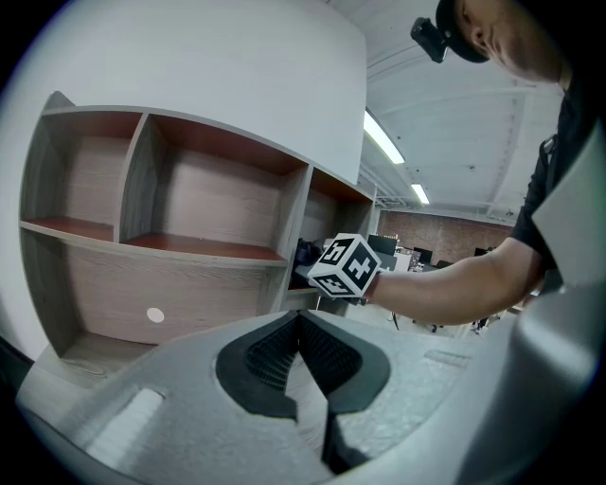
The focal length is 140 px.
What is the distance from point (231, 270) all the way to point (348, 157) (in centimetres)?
58.9

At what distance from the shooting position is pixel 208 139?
20.9 centimetres

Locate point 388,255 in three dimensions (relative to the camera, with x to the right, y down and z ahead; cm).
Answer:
(144.7, 24.5, 215.8)

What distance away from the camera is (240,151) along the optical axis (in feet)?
0.829

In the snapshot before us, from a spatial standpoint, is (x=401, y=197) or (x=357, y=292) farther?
(x=401, y=197)

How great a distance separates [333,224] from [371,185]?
0.191 m

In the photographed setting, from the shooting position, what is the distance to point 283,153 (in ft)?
0.808

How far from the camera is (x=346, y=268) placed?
0.179 metres

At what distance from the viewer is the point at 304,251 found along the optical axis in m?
0.303

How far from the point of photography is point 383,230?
492.0cm

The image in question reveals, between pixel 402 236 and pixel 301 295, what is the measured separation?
17.132ft

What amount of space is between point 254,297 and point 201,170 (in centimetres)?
37.3

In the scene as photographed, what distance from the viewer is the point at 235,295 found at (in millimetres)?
370

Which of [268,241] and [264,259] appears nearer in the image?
[264,259]

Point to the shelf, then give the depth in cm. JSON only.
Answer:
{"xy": [188, 205], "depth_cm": 27.6}

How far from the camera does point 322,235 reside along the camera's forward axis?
0.507 m

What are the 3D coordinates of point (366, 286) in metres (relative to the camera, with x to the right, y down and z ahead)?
(0.095, 0.067, 0.192)
